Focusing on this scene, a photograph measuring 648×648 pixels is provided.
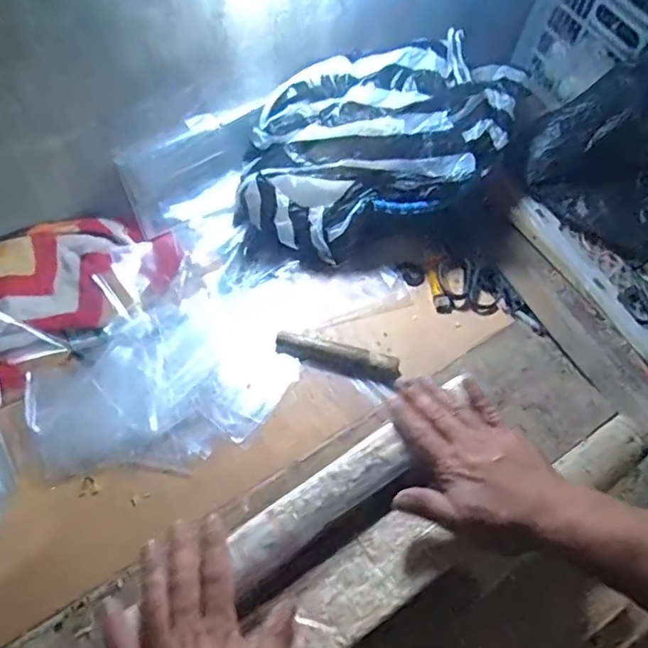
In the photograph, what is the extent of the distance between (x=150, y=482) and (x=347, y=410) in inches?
8.69

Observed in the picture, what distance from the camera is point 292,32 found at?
2.137ft

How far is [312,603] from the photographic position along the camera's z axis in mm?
438

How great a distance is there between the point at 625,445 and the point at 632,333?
169mm

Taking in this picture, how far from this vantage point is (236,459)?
585mm

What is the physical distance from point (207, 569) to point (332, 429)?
227mm

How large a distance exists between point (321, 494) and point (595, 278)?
45.2 centimetres

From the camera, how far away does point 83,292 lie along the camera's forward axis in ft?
2.18

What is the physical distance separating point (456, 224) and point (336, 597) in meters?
0.48

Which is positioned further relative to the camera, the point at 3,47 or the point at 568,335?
the point at 568,335

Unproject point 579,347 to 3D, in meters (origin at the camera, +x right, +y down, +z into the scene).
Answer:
(0.320, 0.030, 0.688)

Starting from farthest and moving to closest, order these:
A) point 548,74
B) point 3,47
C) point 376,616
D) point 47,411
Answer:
1. point 548,74
2. point 47,411
3. point 3,47
4. point 376,616

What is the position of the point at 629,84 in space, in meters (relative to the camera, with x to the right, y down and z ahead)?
(0.357, -0.280, 0.641)

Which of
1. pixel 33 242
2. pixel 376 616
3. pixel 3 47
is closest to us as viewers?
pixel 376 616

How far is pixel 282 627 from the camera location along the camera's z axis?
42.2cm

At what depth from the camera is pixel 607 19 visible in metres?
0.70

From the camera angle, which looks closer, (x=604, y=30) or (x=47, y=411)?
(x=47, y=411)

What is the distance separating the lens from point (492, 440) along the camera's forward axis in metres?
0.46

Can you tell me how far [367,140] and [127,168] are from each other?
28.9 centimetres

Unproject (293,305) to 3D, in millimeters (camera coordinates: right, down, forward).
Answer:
(-39, -23, 688)

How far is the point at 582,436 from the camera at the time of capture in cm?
56.7

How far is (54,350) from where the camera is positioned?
630 millimetres

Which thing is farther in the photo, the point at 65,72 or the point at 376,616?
the point at 65,72
